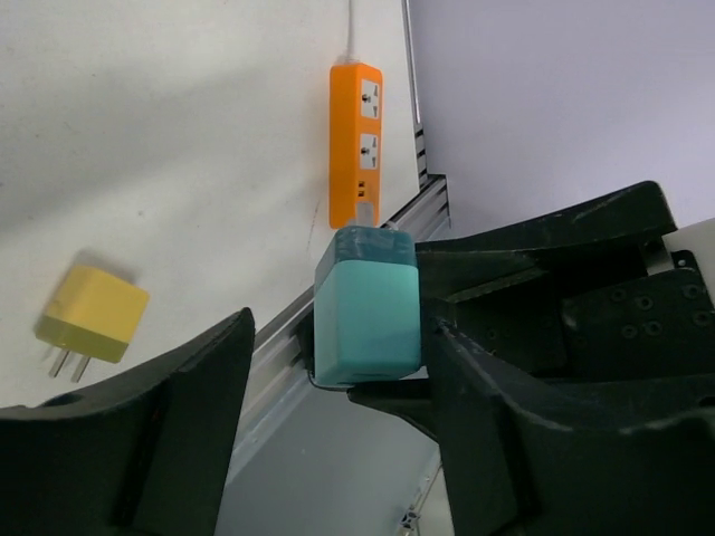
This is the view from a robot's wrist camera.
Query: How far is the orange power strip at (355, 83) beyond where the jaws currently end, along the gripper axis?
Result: About 31.2 centimetres along the axis.
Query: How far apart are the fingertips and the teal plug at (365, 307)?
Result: The fingertips are 2.3 centimetres from the teal plug at (365, 307).
